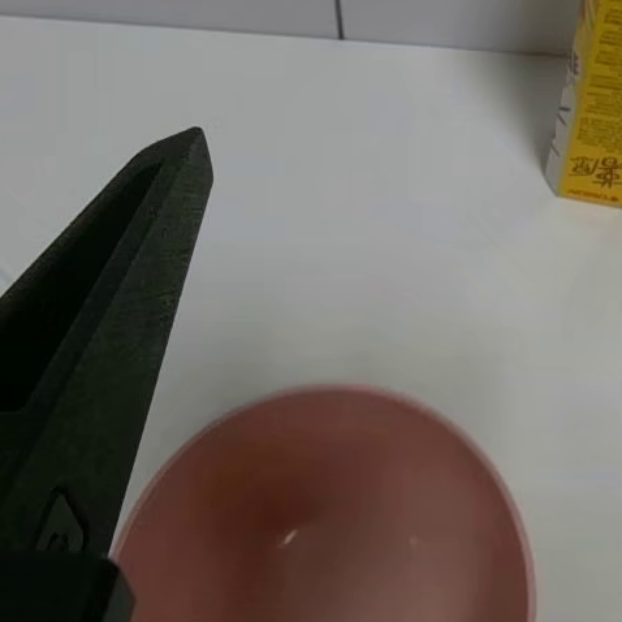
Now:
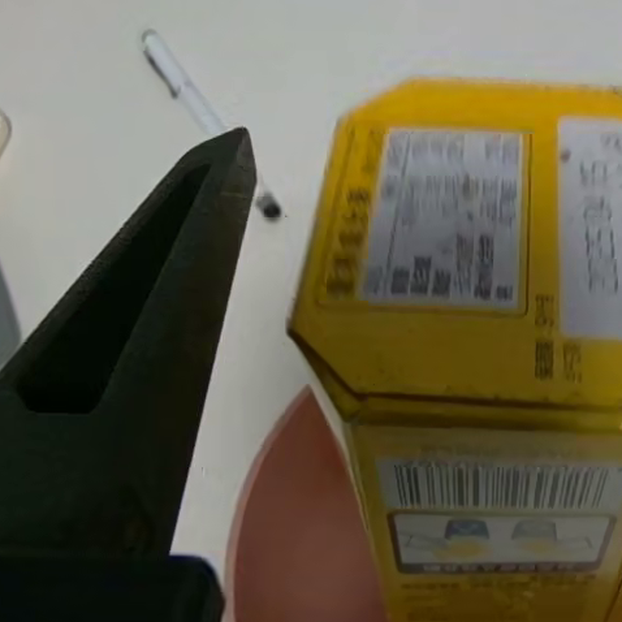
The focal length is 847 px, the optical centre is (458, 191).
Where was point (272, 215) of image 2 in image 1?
hidden
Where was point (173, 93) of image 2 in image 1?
out of view
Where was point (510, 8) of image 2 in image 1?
[257, 114]
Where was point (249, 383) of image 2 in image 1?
hidden
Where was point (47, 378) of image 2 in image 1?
on the gripper
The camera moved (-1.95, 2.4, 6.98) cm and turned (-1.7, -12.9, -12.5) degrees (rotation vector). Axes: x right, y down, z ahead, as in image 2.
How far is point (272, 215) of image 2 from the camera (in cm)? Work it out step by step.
In image 1: hidden, so can't triangulate
Depth ~ 38.9 cm
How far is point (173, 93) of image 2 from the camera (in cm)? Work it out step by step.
In image 1: out of view, so can't triangulate
Depth ~ 43.3 cm
